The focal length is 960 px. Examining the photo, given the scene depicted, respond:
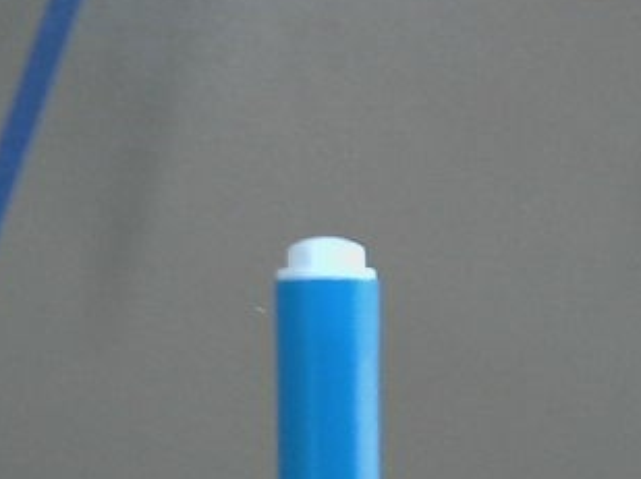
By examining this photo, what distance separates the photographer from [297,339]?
133 mm

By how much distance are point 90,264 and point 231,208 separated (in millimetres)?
54

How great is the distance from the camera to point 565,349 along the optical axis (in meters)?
0.398

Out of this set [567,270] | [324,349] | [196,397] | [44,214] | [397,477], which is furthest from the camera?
[567,270]

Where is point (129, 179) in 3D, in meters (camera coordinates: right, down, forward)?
(-0.066, -0.021, 0.327)

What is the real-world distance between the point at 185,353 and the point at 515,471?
0.148 meters

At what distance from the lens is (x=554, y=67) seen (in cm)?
39.1

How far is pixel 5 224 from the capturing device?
0.312 m

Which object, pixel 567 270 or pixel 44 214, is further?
pixel 567 270

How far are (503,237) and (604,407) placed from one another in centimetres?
8.7

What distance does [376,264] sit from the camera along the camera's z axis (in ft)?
1.196

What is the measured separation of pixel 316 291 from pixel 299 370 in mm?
11

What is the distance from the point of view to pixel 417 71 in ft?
1.208

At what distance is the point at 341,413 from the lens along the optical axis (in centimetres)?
13.0

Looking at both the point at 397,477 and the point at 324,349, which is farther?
the point at 397,477

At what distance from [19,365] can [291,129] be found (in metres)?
0.127

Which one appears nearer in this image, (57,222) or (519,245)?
(57,222)

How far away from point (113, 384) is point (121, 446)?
2.2 cm

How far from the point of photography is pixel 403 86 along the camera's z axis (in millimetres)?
366

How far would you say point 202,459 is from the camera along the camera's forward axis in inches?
13.39

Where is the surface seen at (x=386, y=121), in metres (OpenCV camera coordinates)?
(0.025, -0.044, 0.364)

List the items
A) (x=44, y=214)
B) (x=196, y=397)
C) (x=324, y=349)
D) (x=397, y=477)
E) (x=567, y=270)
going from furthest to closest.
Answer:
(x=567, y=270)
(x=397, y=477)
(x=196, y=397)
(x=44, y=214)
(x=324, y=349)

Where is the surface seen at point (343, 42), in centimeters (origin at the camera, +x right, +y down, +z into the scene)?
(0.8, -7.2, 35.6)
